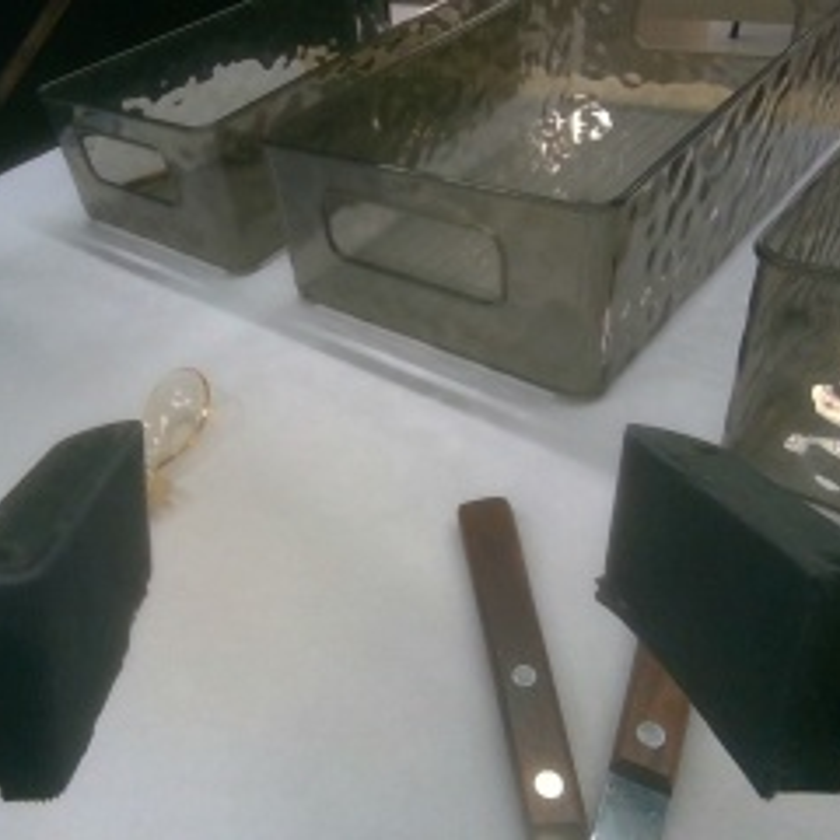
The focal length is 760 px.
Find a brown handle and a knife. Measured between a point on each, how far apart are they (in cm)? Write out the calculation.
Brown handle: pixel (652, 715), depth ≈ 17.4 cm
Knife: pixel (540, 754), depth ≈ 17.3 cm
Difference in the image plane ≈ 2.7 cm
Depth difference = 17.4 − 17.3 = 0.1 cm
Distance = √(difference in the image plane² + depth difference²) = √(2.7² + 0.1²) = 2.7 cm
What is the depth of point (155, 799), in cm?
19.1
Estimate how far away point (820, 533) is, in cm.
7.3
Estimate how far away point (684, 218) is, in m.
0.263
